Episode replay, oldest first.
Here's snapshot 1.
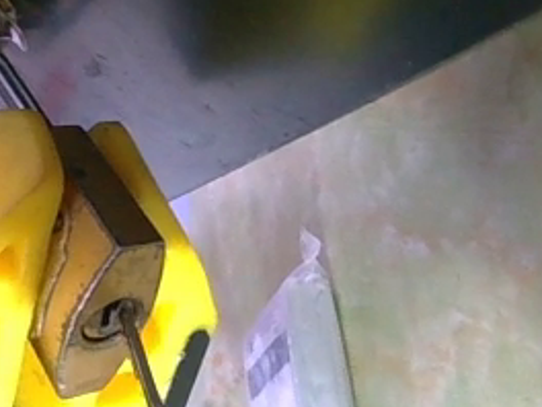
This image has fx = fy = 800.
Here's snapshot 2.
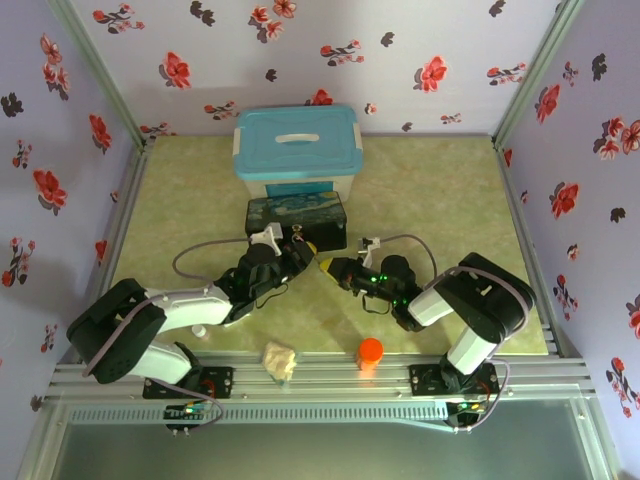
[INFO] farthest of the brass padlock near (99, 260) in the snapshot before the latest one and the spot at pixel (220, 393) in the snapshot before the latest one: The spot at pixel (220, 393) in the snapshot before the latest one.
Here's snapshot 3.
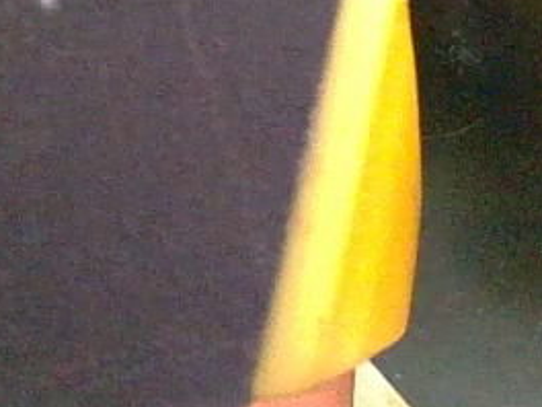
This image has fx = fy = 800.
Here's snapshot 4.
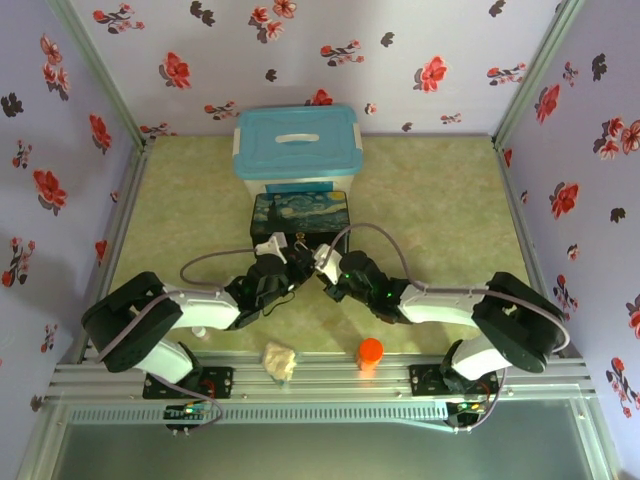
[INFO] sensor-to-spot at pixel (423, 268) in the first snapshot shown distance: 27.2 cm.
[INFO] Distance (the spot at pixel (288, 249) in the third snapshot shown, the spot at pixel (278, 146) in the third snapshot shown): 0.6 cm.
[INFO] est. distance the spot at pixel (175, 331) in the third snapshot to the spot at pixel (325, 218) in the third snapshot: 1.2 cm.
